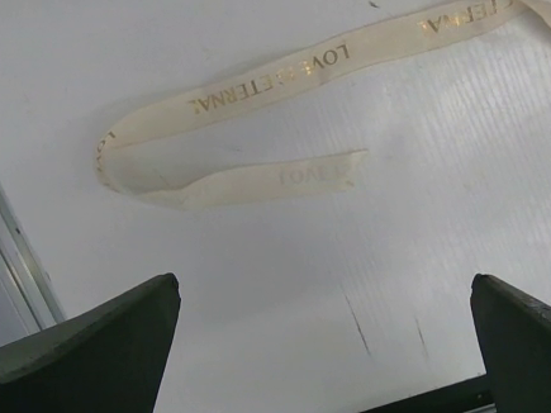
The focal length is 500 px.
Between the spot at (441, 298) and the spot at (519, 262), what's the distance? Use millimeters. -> The distance is about 59 mm.
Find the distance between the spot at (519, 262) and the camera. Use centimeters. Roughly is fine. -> Roughly 33 cm.
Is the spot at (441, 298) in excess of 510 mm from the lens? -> No
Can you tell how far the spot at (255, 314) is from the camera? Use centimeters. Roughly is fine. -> The camera is 37 cm from the spot at (255, 314).
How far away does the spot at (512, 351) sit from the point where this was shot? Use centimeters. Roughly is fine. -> Roughly 11 cm from the viewpoint.
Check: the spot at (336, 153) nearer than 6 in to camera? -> No
